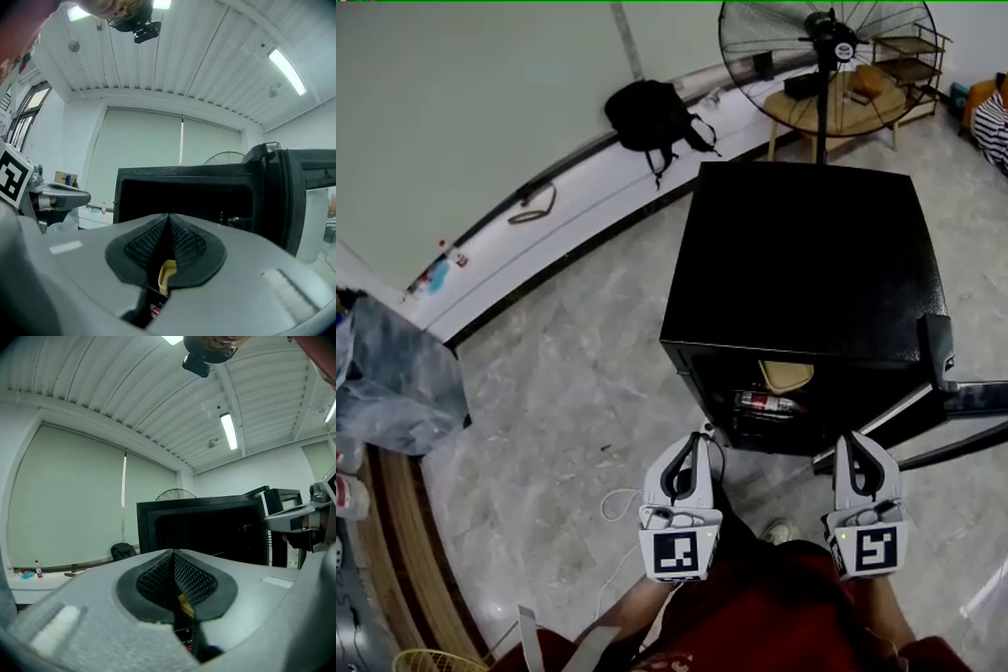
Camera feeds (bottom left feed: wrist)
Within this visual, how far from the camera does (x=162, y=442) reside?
2.228 meters

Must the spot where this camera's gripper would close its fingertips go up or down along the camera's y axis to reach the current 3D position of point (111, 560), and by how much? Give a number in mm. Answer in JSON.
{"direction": "down", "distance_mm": 863}

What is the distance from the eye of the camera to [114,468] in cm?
165.0

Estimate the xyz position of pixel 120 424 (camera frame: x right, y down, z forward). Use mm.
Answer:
(-927, -1521, 1491)

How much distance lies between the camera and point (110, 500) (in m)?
1.546

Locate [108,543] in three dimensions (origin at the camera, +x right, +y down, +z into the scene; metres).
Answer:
(-0.968, 0.640, 1.423)

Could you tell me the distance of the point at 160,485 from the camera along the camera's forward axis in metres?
2.511

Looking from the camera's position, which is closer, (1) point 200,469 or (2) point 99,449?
(2) point 99,449

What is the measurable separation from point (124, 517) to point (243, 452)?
3576 mm

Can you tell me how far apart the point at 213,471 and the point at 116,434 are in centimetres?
310.2

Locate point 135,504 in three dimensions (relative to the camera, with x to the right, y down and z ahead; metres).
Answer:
(-0.640, 0.008, 1.897)

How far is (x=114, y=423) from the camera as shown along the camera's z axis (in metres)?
1.394

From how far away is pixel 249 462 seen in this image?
2416mm

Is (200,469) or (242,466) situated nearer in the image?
(242,466)

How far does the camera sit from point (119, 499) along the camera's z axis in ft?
5.468

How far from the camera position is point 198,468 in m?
3.454

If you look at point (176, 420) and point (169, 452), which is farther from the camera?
point (169, 452)

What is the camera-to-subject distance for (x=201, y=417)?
153.0cm

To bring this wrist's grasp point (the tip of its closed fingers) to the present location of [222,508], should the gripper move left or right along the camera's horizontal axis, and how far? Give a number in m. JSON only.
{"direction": "right", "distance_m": 0.119}

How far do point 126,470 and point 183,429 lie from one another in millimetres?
1508

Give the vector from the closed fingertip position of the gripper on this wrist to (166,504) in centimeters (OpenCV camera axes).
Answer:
(-1.4, -4.9, 9.1)

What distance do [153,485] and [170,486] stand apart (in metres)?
0.626

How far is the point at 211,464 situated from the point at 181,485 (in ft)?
4.554

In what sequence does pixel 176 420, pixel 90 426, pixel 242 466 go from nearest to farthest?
pixel 90 426 → pixel 176 420 → pixel 242 466

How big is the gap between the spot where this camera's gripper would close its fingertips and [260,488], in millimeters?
302

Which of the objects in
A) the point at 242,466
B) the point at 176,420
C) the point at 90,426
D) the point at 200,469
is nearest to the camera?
the point at 90,426

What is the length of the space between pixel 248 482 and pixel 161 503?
338.1 cm
